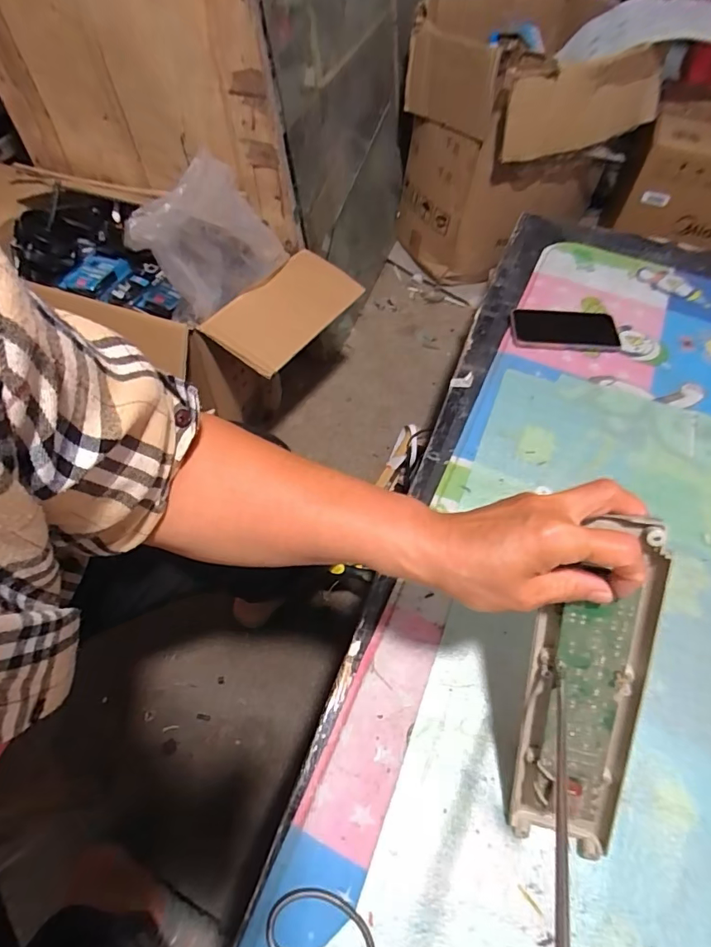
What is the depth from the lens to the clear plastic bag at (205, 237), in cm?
68.7
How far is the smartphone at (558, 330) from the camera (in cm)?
71.3
